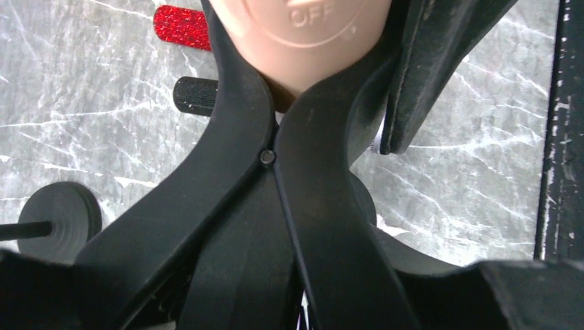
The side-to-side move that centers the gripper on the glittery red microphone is 0.116 metres left.
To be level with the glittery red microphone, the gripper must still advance 0.237 metres.
